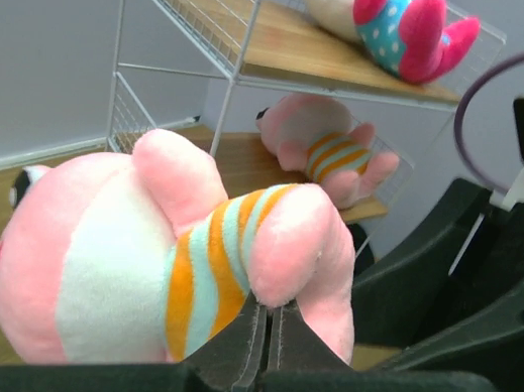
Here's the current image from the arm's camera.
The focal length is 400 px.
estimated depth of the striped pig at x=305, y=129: 46.2cm
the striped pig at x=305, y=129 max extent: 16.0cm
